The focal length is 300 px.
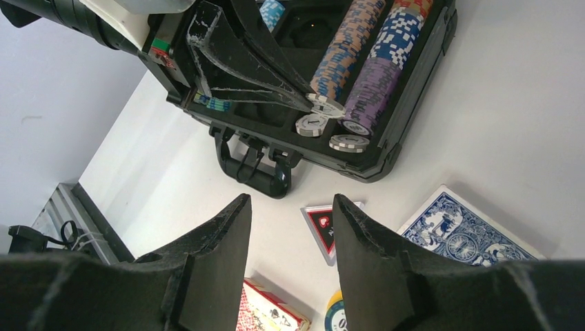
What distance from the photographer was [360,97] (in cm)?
27.9

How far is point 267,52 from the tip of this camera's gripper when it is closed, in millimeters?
99

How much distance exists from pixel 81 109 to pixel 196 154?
419 millimetres

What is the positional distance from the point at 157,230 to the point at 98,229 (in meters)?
0.182

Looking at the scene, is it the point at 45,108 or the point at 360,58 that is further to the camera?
the point at 45,108

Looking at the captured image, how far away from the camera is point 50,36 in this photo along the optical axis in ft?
2.004

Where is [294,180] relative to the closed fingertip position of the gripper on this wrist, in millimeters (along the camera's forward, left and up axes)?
(217, -2, -1)

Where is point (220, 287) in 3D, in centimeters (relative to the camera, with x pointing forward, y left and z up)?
(8.6, 2.2, -3.5)

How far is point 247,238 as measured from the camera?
13.7 cm

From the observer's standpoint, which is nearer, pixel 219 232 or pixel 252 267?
pixel 219 232

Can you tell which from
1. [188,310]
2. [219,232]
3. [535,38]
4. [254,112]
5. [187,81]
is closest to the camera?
[188,310]

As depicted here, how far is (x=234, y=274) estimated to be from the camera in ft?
0.344

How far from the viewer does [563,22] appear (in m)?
0.276

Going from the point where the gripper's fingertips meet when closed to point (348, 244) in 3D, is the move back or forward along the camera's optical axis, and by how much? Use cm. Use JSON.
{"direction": "back", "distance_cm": 4.1}

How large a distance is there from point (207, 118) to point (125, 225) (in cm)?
26.6

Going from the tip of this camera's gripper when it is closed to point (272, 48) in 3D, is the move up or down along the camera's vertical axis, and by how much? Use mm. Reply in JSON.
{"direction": "up", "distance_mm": 92}

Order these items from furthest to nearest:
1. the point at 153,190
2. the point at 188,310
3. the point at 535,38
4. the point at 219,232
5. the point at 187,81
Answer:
1. the point at 153,190
2. the point at 535,38
3. the point at 187,81
4. the point at 219,232
5. the point at 188,310

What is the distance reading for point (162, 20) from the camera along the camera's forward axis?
0.447 ft

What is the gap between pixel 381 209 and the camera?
29.9 centimetres

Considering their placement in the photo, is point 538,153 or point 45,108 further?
point 45,108

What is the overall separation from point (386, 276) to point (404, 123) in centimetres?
25.3

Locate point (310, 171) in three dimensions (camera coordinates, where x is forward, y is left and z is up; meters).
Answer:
(0.359, -0.018, -0.007)

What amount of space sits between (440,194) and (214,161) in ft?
1.055

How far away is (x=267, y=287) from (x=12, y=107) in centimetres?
67.2

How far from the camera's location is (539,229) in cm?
23.0

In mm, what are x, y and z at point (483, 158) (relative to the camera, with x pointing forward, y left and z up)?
(268, -172, 6)

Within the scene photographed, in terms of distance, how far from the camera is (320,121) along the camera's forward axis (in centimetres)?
32.1
